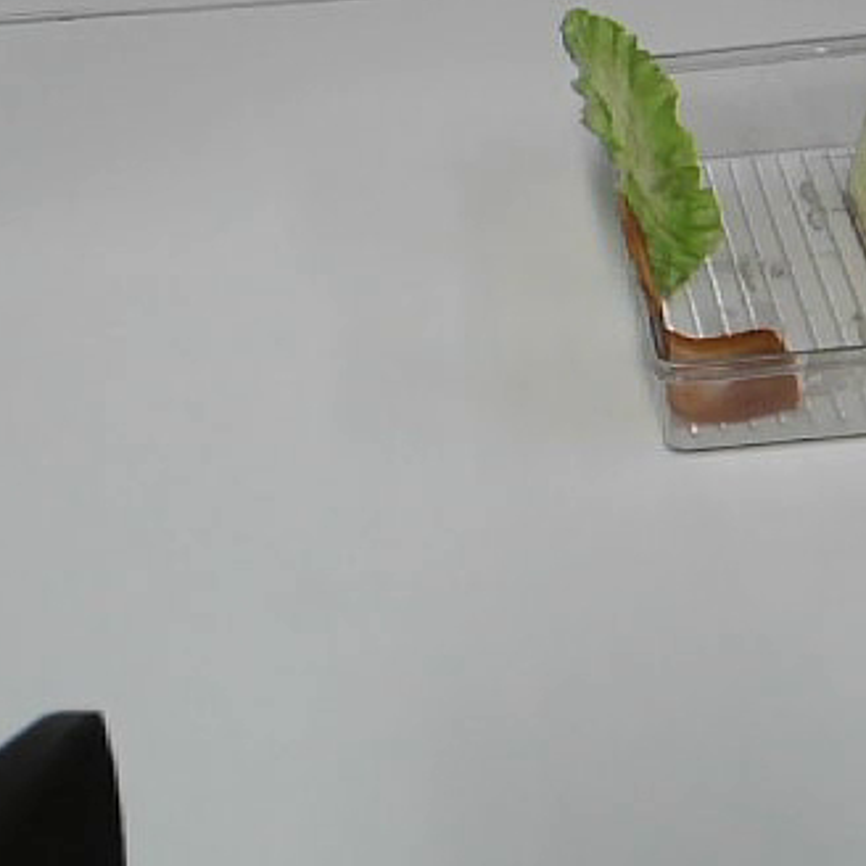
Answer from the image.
Relative to where the gripper currently aims, the lettuce lies fifty-two millimetres to the right and twenty-three millimetres up.
The approach depth from the fingertips to the lettuce is about three hundred ninety-five millimetres.
